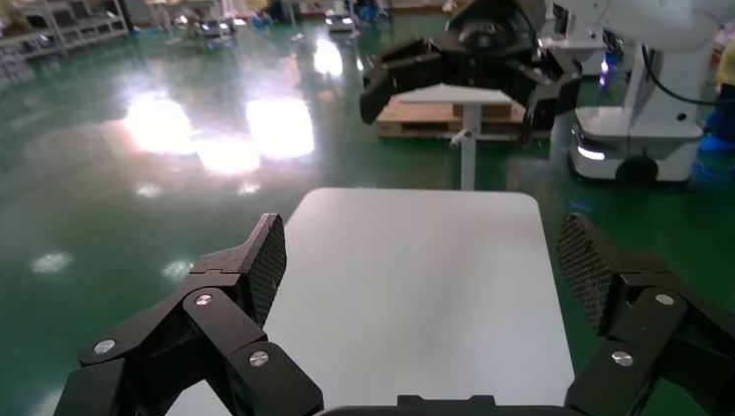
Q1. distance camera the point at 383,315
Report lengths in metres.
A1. That's 0.706 metres.

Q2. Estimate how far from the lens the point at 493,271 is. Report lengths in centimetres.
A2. Roughly 79.1 centimetres from the viewpoint.

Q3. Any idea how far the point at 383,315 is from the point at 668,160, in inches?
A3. Estimated: 94.3 inches.

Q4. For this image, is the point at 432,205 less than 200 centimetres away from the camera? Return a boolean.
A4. True

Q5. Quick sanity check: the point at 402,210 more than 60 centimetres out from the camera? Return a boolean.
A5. True

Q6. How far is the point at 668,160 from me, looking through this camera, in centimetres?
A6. Around 235.2 centimetres.

